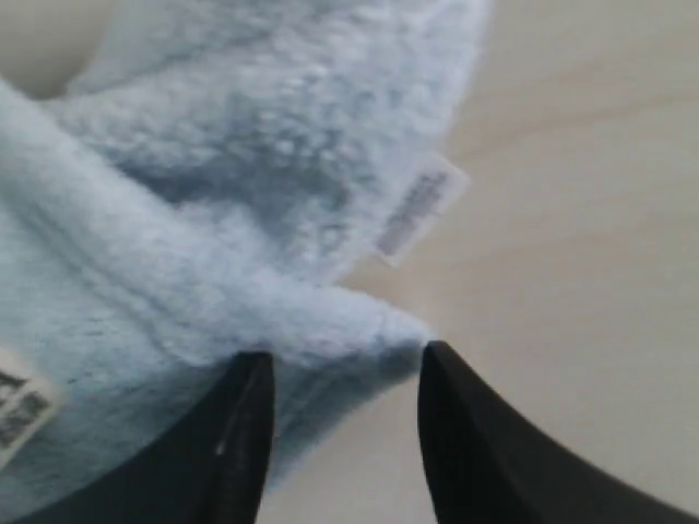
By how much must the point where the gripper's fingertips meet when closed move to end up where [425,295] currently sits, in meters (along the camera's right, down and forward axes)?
(0.019, -0.018, 0.008)

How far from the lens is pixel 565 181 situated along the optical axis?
0.108 meters

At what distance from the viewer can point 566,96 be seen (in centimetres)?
10.2

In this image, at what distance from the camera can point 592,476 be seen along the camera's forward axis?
72mm

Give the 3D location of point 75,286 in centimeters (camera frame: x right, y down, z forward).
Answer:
(-5.4, 1.0, 10.8)

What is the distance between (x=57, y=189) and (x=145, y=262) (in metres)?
0.021

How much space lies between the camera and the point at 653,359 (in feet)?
0.384

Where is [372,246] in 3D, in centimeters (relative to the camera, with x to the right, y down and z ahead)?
(0.6, 0.2, 12.6)

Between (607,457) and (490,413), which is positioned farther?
(607,457)

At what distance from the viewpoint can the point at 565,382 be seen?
12.6 centimetres

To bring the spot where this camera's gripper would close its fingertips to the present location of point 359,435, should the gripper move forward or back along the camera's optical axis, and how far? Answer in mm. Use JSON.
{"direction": "forward", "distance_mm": 31}

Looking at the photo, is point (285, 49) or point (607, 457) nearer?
point (285, 49)

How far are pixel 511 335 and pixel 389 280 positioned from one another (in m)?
0.031

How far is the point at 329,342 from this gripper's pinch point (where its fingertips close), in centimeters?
1.1

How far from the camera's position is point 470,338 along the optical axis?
13.0 cm

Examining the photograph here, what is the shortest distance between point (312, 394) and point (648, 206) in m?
0.080

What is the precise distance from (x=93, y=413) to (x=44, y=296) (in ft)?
0.089

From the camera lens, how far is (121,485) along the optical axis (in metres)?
0.065

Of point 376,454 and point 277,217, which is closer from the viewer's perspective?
point 277,217

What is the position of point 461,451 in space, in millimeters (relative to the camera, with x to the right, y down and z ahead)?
(19, 35, 90)

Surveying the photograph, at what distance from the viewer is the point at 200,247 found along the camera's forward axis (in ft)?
0.354

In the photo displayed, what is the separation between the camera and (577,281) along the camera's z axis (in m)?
0.116

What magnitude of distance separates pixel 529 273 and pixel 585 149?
0.096 ft

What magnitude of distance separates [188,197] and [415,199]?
1.90 inches

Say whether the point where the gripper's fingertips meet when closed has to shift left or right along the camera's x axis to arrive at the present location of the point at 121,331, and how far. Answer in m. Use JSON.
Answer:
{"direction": "left", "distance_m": 0.045}
